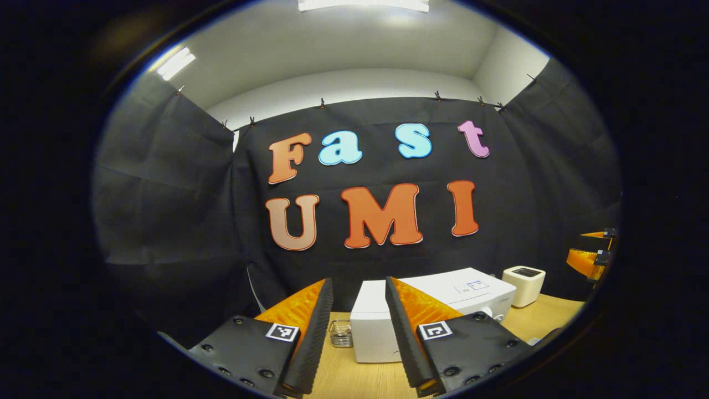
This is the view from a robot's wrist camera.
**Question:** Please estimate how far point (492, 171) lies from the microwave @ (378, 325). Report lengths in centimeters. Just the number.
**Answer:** 97.0

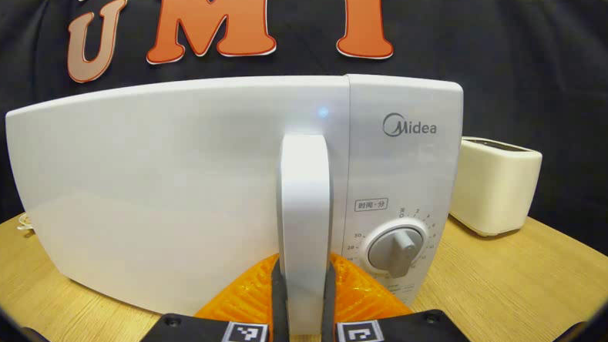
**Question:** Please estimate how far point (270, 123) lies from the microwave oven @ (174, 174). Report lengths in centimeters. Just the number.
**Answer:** 6.5

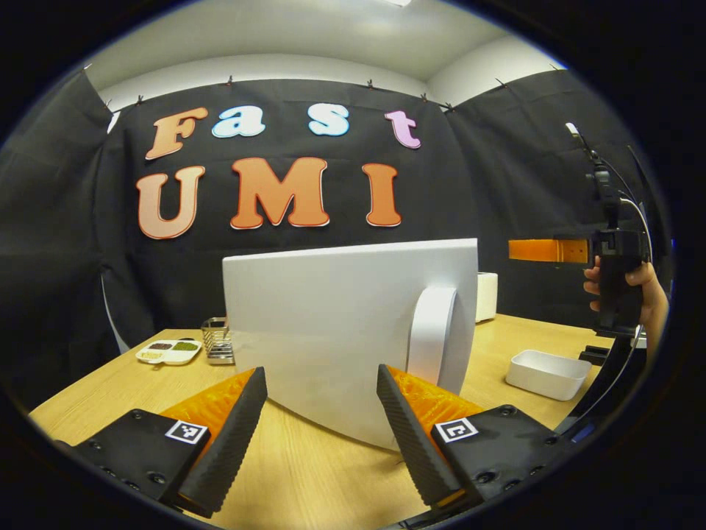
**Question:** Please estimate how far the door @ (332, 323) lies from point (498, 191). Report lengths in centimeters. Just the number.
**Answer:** 115.3

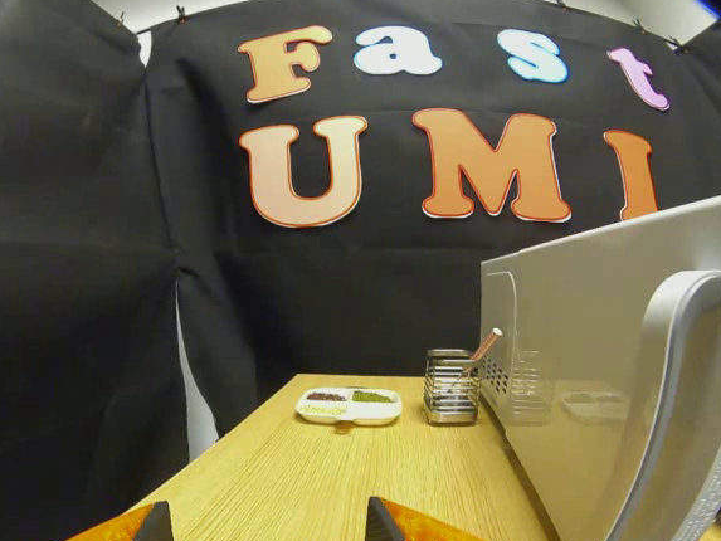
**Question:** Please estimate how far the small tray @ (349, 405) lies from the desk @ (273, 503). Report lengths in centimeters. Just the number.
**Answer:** 30.8

